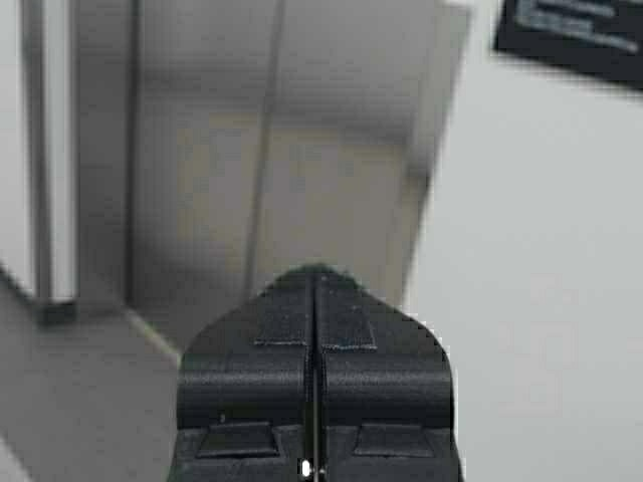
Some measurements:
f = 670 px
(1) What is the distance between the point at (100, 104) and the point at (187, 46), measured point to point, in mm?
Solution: 327
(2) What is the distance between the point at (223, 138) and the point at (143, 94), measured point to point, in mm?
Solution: 325
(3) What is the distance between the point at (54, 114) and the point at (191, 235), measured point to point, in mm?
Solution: 454
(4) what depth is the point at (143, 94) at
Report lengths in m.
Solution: 1.661
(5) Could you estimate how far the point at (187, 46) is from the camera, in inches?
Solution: 58.6
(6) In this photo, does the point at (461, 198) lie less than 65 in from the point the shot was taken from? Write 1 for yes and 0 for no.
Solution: 1
